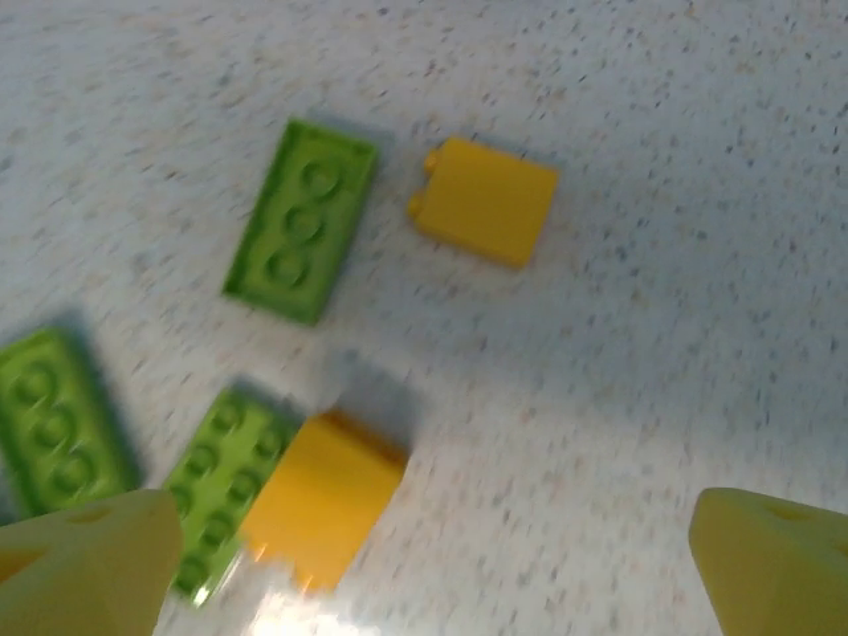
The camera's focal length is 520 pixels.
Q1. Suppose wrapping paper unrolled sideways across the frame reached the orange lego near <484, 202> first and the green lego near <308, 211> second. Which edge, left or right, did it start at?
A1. Right

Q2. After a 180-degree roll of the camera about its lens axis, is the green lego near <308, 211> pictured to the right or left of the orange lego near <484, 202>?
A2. Right

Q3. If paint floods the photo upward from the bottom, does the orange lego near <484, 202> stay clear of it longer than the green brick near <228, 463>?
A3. Yes

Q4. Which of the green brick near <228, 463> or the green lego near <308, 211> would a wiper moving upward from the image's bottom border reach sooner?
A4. The green brick

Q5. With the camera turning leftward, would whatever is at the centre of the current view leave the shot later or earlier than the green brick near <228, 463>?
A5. Earlier

